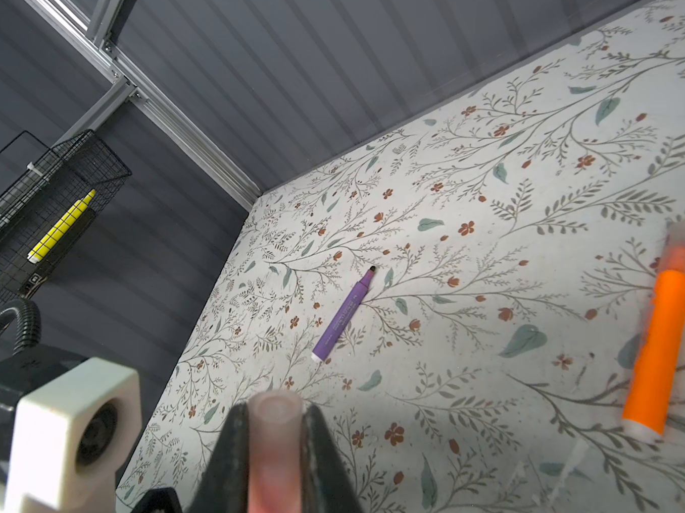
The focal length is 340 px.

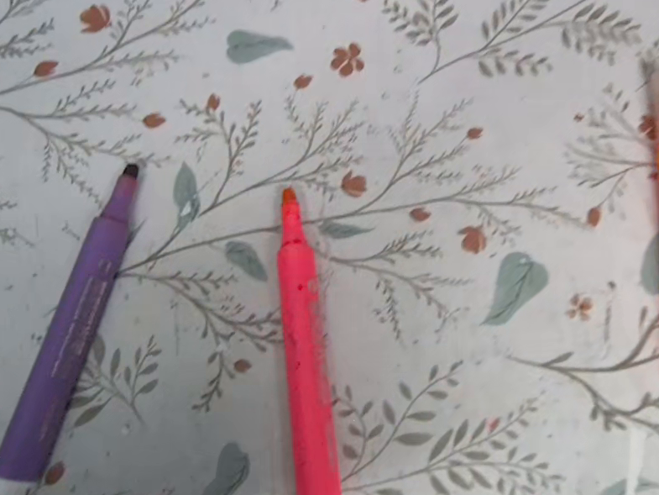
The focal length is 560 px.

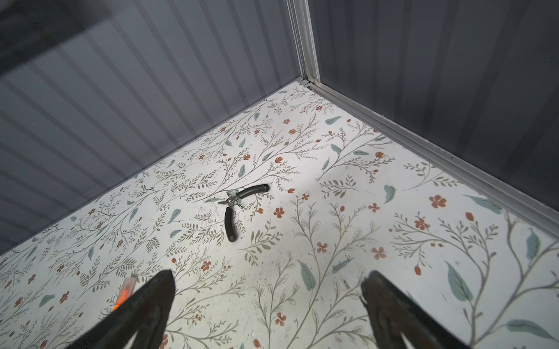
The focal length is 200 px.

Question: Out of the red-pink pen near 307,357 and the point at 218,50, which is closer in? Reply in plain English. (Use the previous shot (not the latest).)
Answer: The red-pink pen near 307,357 is closer to the camera.

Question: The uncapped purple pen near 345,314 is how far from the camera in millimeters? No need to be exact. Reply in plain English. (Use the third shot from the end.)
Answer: The depth is 400 millimeters.

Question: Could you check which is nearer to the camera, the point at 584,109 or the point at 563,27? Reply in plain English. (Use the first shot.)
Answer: The point at 584,109 is in front.

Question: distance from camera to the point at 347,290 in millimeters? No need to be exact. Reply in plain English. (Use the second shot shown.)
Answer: Around 233 millimeters.

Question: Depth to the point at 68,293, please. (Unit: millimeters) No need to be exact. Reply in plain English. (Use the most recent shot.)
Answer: It's roughly 339 millimeters from the lens.

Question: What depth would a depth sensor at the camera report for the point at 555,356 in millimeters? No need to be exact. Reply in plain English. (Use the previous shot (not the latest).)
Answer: It's roughly 214 millimeters from the lens.

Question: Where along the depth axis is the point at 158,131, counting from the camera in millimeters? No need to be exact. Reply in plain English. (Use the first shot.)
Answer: Around 691 millimeters.

